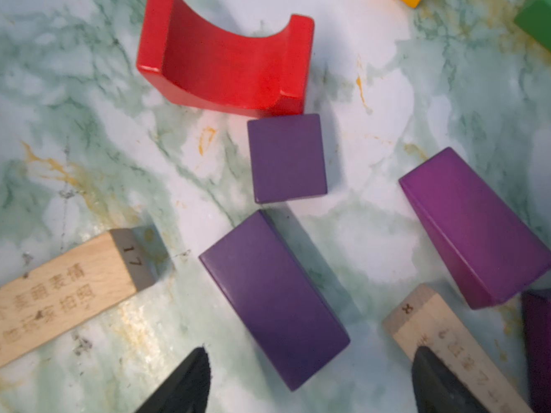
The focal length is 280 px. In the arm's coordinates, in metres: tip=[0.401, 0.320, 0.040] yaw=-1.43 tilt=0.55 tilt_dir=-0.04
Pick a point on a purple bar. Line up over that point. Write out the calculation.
Purple bar: pixel (273, 298)
Where the gripper would land: (301, 345)
Error right in the image: about -0.012 m
Error up in the image: about 0.017 m
Image right, in the arm's axes = (cos(yaw), sin(yaw)) = (cos(-1.43), sin(-1.43)) = (0.140, -0.990)
Image up, in the arm's axes = (-sin(yaw), cos(yaw)) = (0.990, 0.140)
Move = error right * image right + error up * image up = -0.012 * (0.140, -0.990) + 0.017 * (0.990, 0.140) = (0.015, 0.014) m
New position = tip + move = (0.401, 0.320) + (0.015, 0.014) = (0.416, 0.334) m
Length of the move = sqrt(0.015^2 + 0.014^2) = 0.021 m
Already lined up (within 0.02 m)? 0.021 >= 0.02, so no
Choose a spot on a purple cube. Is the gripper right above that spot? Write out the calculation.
Purple cube: pixel (286, 157)
Where the gripper would land: (301, 345)
Error right in the image: about -0.006 m
Error up in the image: about 0.069 m
Image right, in the arm's axes = (cos(yaw), sin(yaw)) = (cos(-1.43), sin(-1.43)) = (0.140, -0.990)
Image up, in the arm's axes = (-sin(yaw), cos(yaw)) = (0.990, 0.140)
Move = error right * image right + error up * image up = -0.006 * (0.140, -0.990) + 0.069 * (0.990, 0.140) = (0.067, 0.016) m
New position = tip + move = (0.401, 0.320) + (0.067, 0.016) = (0.468, 0.336) m
Length of the move = sqrt(0.067^2 + 0.016^2) = 0.069 m
Lined up (within 0.02 m)? 0.069 >= 0.02, so no
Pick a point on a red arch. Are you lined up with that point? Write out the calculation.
Red arch: pixel (220, 59)
Where the gripper would land: (301, 345)
Error right in the image: about -0.033 m
Error up in the image: about 0.106 m
Image right, in the arm's axes = (cos(yaw), sin(yaw)) = (cos(-1.43), sin(-1.43)) = (0.140, -0.990)
Image up, in the arm's axes = (-sin(yaw), cos(yaw)) = (0.990, 0.140)
Move = error right * image right + error up * image up = -0.033 * (0.140, -0.990) + 0.106 * (0.990, 0.140) = (0.100, 0.048) m
New position = tip + move = (0.401, 0.320) + (0.100, 0.048) = (0.501, 0.368) m
Length of the move = sqrt(0.100^2 + 0.048^2) = 0.111 m
Lined up (within 0.02 m)? 0.111 >= 0.02, so no
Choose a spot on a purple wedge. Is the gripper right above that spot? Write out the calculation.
Purple wedge: pixel (475, 227)
Where the gripper would land: (301, 345)
Error right in the image: about 0.072 m
Error up in the image: about 0.043 m
Image right, in the arm's axes = (cos(yaw), sin(yaw)) = (cos(-1.43), sin(-1.43)) = (0.140, -0.990)
Image up, in the arm's axes = (-sin(yaw), cos(yaw)) = (0.990, 0.140)
Move = error right * image right + error up * image up = 0.072 * (0.140, -0.990) + 0.043 * (0.990, 0.140) = (0.053, -0.065) m
New position = tip + move = (0.401, 0.320) + (0.053, -0.065) = (0.454, 0.255) m
Length of the move = sqrt(0.053^2 + (-0.065)^2) = 0.084 m
Lined up (within 0.02 m)? 0.084 >= 0.02, so no
